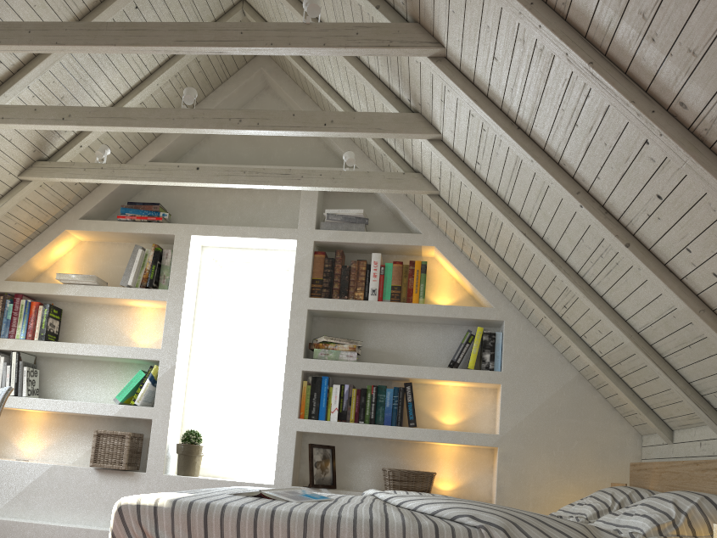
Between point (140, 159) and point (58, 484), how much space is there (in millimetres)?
1870

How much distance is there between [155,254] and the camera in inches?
163

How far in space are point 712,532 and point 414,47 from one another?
1639 mm

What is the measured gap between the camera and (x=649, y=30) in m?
1.56

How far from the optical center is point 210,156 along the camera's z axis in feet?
14.8

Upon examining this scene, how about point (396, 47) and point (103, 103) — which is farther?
point (103, 103)

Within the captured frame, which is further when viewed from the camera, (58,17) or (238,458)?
(238,458)

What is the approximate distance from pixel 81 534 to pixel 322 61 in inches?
105

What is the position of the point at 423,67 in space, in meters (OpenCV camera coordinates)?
(0.22, -0.68, 2.64)

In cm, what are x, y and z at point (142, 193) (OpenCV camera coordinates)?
(-130, -45, 449)

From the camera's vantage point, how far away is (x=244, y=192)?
4.44 meters

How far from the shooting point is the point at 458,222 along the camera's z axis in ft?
11.6

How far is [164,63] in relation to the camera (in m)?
3.91

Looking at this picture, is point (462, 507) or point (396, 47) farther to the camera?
point (396, 47)

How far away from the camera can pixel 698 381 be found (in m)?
2.61

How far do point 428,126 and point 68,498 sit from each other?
2690mm

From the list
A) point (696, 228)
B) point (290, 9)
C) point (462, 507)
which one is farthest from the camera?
point (290, 9)

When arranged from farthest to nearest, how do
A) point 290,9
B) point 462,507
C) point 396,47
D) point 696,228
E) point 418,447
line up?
point 418,447
point 290,9
point 396,47
point 462,507
point 696,228

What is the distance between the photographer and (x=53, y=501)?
3.85 m

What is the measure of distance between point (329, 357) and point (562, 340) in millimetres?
1188

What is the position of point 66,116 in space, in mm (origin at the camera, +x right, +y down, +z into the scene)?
(-1217, -632, 3142)

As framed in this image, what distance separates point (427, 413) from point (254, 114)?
6.11 ft

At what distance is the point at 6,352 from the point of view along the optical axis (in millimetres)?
4223
